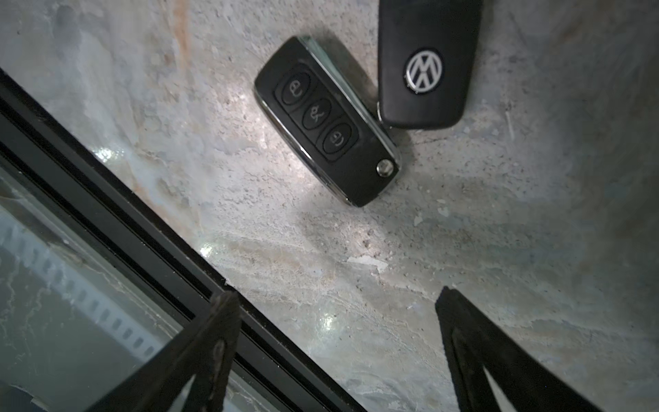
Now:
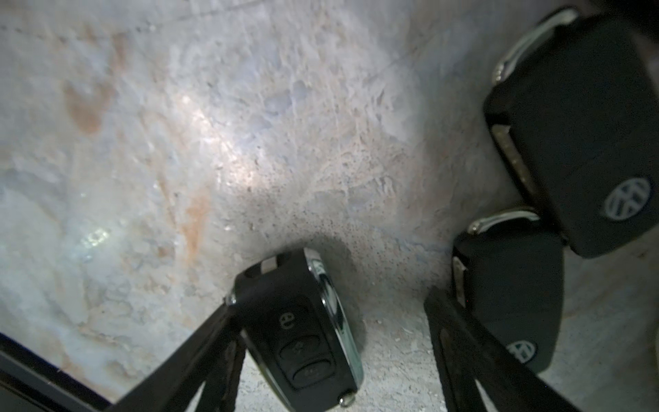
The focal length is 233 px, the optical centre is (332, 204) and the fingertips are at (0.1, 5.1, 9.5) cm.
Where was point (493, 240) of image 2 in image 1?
out of view
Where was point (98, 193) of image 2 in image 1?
[124, 17]
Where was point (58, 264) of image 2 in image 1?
[115, 90]
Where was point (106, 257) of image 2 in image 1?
[138, 75]
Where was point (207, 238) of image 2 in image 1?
[192, 40]
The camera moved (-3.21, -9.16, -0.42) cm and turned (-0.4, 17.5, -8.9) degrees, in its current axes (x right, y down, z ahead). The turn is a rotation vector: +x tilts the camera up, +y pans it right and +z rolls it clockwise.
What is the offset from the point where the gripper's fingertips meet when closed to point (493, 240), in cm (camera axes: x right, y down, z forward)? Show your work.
Same point in image 1: out of view, so can't triangulate
Estimated depth ≈ 7.7 cm
Right of the camera = (x − centre x) × depth ÷ focal length = (493 − 332) × 7.7 ÷ 233 = 5.3 cm
Down from the camera = (y − centre y) × depth ÷ focal length = (240 − 204) × 7.7 ÷ 233 = 1.2 cm
From the fingertips = (right, down, depth) − fingertips = (5.3, 1.2, 7.7) − (0.1, 5.1, 9.5) = (5.2, -3.9, -1.8) cm
Between the fingers? no
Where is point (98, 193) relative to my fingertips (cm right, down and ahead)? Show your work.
Same point in image 1: (124, 17)
Lens distortion: small
Without the rotation = (124, 17) rotated by (0.4, -17.5, 8.9) degrees = (-7, -115)
Disparity in y = -115 − 193 = -308 px
Pixels from centre = -115 − 204 = -319 px
Depth = (focal length × move down − pixels from centre × move ahead) ÷ disparity = (233 × (-9.16) − (-319) × (-0.42)) ÷ (-308) = (-2134.28 − 133.98) ÷ (-308) = -2268.26 ÷ (-308) = 7.4 cm
Right of the camera = (x − centre x) × depth ÷ focal length = (98 − 332) × 7.4 ÷ 233 = -7.4 cm
Down from the camera = (y − centre y) × depth ÷ focal length = (193 − 204) × 7.4 ÷ 233 = -0.3 cm
From the fingertips = (right, down, depth) − fingertips = (-7.4, -0.3, 7.4) − (0.1, 5.1, 9.5) = (-7.5, -5.4, -2.1) cm
Between the fingers? no
